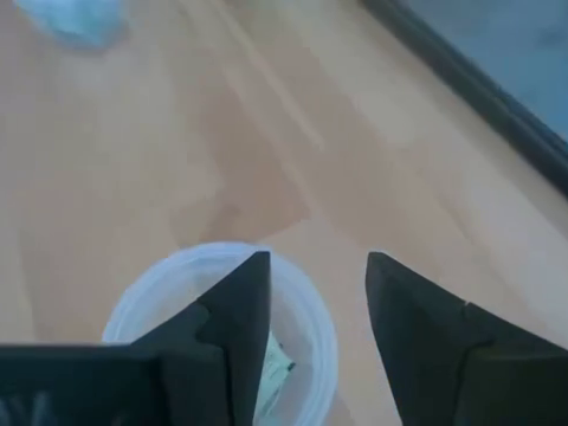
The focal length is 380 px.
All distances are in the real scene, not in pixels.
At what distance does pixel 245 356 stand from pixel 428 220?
24.4cm

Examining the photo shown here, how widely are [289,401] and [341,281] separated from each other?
0.084 meters

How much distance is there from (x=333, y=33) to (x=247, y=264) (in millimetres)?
365

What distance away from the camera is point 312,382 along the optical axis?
0.172 metres

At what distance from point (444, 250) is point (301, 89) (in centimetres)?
18.4

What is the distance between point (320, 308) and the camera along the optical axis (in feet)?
0.611

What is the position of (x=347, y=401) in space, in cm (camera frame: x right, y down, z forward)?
(3.5, 10.5, 21.3)

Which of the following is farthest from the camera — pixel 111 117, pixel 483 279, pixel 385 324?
pixel 111 117

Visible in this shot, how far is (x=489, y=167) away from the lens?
0.317m

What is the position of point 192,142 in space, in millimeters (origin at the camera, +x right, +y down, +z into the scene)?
(-72, -55, 303)

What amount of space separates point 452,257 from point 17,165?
1.045ft

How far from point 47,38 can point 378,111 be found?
0.311m

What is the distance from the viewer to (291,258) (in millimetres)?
257

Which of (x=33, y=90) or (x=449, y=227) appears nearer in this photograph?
(x=449, y=227)

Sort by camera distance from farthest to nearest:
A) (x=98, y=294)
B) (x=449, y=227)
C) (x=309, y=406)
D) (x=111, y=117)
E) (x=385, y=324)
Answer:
(x=111, y=117) > (x=449, y=227) > (x=98, y=294) > (x=309, y=406) > (x=385, y=324)

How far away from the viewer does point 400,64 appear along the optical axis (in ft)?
1.240

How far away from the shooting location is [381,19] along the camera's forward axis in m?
0.412

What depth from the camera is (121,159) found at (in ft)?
0.944

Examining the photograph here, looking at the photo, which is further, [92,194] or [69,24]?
[69,24]

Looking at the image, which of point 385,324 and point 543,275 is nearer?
point 385,324

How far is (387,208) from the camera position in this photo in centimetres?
28.5

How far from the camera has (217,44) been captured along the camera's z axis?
37.0 centimetres

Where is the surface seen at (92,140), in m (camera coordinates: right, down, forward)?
(-0.148, -0.056, 0.295)
